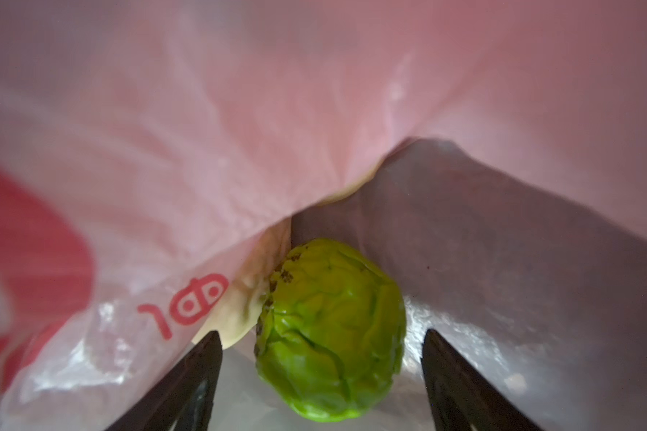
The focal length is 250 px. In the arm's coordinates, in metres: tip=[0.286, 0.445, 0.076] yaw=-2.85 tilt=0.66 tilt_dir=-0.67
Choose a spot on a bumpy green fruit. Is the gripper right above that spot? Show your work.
Bumpy green fruit: pixel (332, 309)
Going straight down, the gripper lands at: (317, 345)
Gap right in the image ≈ 0.005 m
Gap up in the image ≈ 0.012 m
Image right, in the arm's axes = (cos(yaw), sin(yaw)) = (cos(-2.85), sin(-2.85)) = (-0.958, -0.287)
Image up, in the arm's axes = (-sin(yaw), cos(yaw)) = (0.287, -0.958)
Move = gap right * image right + gap up * image up = 0.005 * (-0.958, -0.287) + 0.012 * (0.287, -0.958) = (-0.001, -0.013) m
Goal = tip + move = (0.286, 0.445) + (-0.001, -0.013) = (0.285, 0.432) m
Length of the move = sqrt((-0.001)^2 + (-0.013)^2) = 0.013 m
Lined up (within 0.02 m)? 0.013 < 0.02, so yes
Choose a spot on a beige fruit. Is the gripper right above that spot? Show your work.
Beige fruit: pixel (244, 297)
Going straight down, the gripper lands at: (317, 345)
Gap right in the image ≈ -0.041 m
Gap up in the image ≈ 0.011 m
Image right, in the arm's axes = (cos(yaw), sin(yaw)) = (cos(-2.85), sin(-2.85)) = (-0.958, -0.287)
Image up, in the arm's axes = (-sin(yaw), cos(yaw)) = (0.287, -0.958)
Move = gap right * image right + gap up * image up = -0.041 * (-0.958, -0.287) + 0.011 * (0.287, -0.958) = (0.042, 0.001) m
Goal = tip + move = (0.286, 0.445) + (0.042, 0.001) = (0.328, 0.446) m
Length of the move = sqrt(0.042^2 + 0.001^2) = 0.042 m
Lined up (within 0.02 m)? 0.042 >= 0.02, so no
